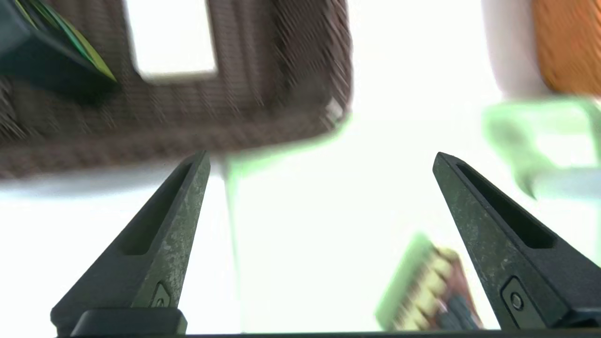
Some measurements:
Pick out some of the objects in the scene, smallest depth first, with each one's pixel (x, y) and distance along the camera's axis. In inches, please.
dark green box: [35, 56], 7.0 in
white rectangular object: [172, 41], 9.6 in
brown woven basket: [568, 32], 10.6 in
brown woven basket: [284, 66], 10.6 in
green plastic object: [416, 255], 11.4 in
green plastic object: [533, 138], 12.1 in

